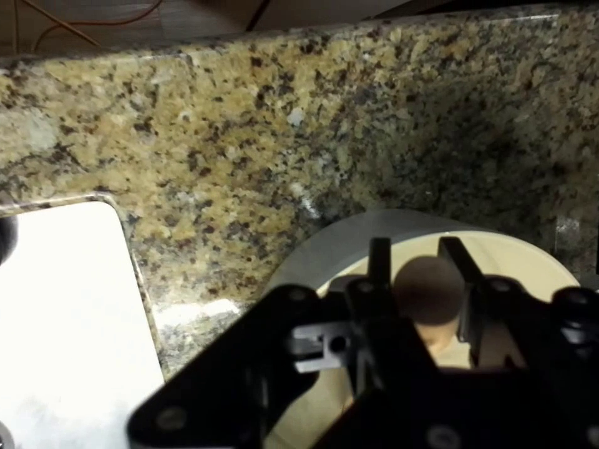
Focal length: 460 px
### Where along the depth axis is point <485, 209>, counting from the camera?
~37.0 centimeters

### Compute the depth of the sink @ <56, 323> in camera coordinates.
~49.3 centimeters

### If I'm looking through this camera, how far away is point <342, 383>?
~37.4 centimeters

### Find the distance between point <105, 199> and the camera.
~31.7 centimeters

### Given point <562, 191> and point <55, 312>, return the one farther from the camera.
Point <55, 312>

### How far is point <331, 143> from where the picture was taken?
~33.2 centimeters

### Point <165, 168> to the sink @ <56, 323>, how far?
~27.5 centimeters

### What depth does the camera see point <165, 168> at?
~31.8 centimeters

